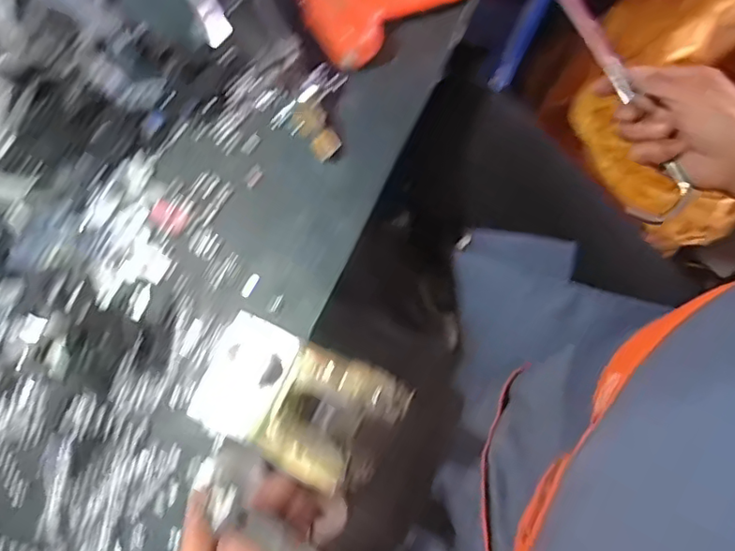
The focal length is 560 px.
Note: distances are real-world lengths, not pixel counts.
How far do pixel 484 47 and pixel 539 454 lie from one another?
721 millimetres

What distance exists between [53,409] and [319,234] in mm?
233

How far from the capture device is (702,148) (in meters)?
0.419

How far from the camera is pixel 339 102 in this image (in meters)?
0.458

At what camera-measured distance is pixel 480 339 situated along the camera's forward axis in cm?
55.6

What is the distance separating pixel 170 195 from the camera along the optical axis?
460 millimetres

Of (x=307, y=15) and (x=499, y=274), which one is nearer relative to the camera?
(x=307, y=15)

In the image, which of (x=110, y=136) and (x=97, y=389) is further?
(x=110, y=136)

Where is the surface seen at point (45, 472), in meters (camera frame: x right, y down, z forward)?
(-0.227, 0.139, 0.398)

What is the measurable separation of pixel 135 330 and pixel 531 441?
0.315m

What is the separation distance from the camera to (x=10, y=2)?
1.445ft

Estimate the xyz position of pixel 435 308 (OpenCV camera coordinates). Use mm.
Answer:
(111, 54, 922)

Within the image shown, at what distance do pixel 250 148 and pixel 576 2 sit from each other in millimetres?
295

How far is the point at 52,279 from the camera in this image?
1.433 feet

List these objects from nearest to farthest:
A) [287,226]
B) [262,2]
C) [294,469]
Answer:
[294,469] → [262,2] → [287,226]

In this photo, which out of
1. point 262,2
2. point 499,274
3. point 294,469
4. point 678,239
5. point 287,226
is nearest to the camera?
point 294,469

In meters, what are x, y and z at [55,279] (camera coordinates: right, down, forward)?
(-0.241, 0.003, 0.437)

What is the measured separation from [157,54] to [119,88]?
44mm

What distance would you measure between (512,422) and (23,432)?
368mm

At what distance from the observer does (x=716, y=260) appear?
0.964m

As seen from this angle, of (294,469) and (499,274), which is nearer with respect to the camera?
(294,469)

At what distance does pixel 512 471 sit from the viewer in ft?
1.433

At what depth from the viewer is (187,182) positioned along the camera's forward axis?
0.465m
